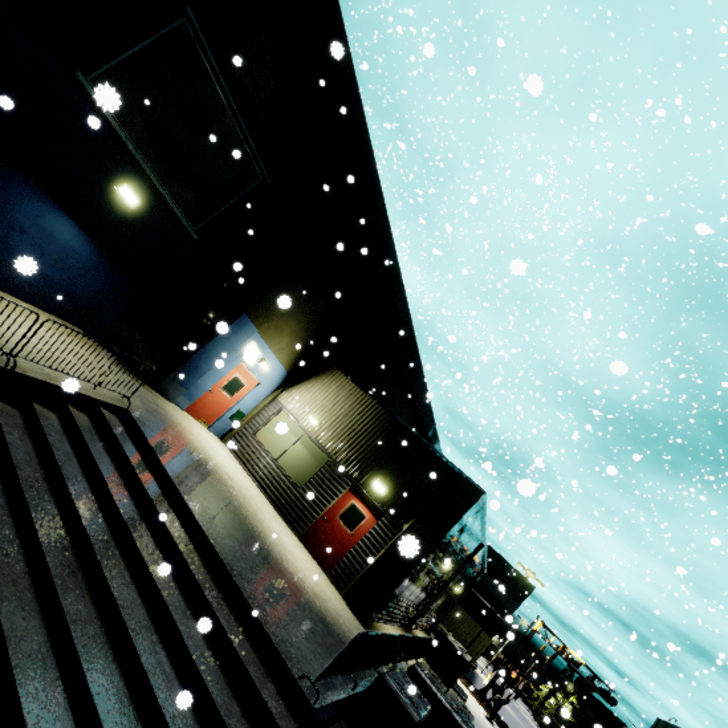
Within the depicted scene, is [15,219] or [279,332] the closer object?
[15,219]

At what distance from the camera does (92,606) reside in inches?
195

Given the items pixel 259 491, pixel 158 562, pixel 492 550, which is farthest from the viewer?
pixel 492 550

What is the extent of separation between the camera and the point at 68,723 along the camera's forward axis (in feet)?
12.6

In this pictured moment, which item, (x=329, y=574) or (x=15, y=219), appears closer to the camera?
(x=15, y=219)

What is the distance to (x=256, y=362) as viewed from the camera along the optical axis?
14941mm

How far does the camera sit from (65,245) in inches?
376

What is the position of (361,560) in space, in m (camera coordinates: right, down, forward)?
(-0.10, 5.86, 12.32)

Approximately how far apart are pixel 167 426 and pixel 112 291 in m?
3.70

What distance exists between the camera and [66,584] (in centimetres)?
490

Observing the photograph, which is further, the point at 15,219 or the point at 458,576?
the point at 458,576

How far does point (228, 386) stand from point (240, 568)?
879cm

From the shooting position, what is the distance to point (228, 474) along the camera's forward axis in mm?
12093

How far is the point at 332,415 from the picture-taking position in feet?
50.2

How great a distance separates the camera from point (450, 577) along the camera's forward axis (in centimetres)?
1839

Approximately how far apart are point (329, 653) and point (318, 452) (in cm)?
781

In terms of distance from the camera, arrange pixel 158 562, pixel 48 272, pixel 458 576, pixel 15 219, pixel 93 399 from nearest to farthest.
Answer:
pixel 158 562
pixel 93 399
pixel 15 219
pixel 48 272
pixel 458 576

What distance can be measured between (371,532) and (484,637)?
3324cm

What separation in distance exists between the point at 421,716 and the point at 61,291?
38.1ft

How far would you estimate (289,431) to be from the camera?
1550 cm

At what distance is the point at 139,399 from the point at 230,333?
12.4 feet

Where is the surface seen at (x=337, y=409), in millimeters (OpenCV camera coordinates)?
(-1000, 1695, 15403)

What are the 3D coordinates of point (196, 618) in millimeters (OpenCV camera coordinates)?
(-2289, 3486, 5600)
